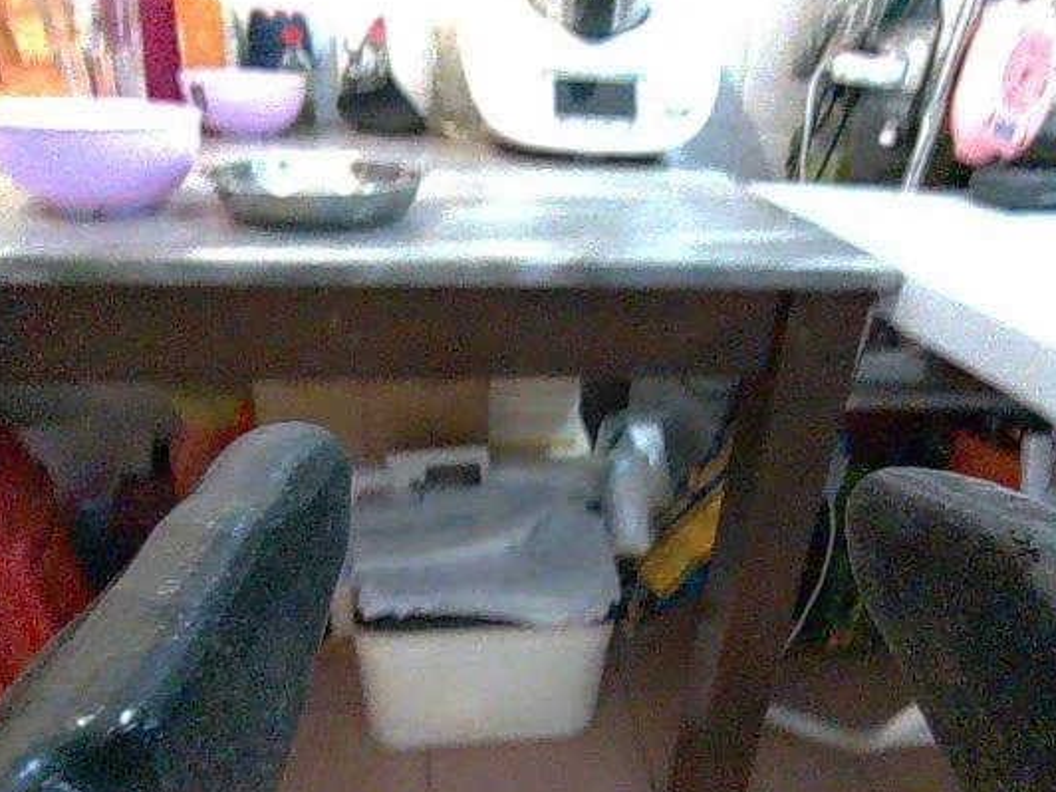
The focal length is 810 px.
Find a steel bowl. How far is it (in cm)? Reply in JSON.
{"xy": [342, 197], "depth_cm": 52.3}
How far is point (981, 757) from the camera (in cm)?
7.8
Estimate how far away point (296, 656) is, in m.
0.08
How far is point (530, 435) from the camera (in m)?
1.15
